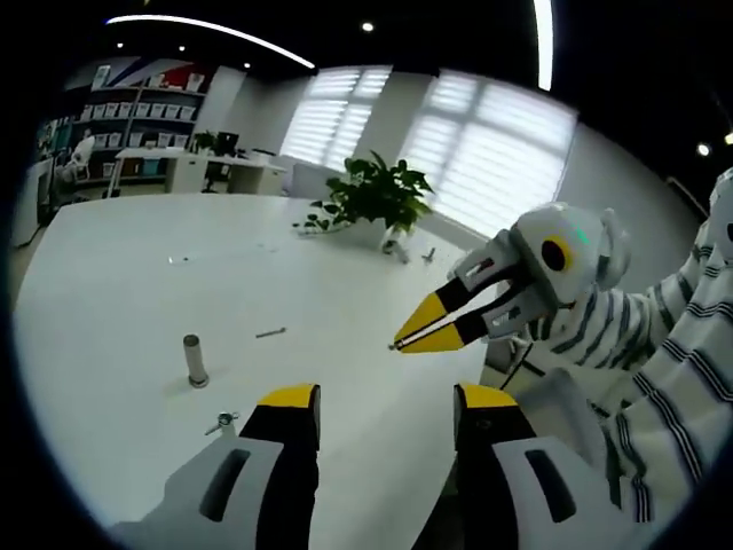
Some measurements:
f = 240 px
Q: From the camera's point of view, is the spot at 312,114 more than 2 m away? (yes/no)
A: Yes
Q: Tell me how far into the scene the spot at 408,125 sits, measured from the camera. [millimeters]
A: ~2444 mm
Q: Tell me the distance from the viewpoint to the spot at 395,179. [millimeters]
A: ~886 mm
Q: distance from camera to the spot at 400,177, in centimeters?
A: ~87.0 cm
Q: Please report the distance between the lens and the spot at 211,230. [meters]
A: ~0.534 m
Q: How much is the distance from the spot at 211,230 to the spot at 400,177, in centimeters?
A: ~68.5 cm
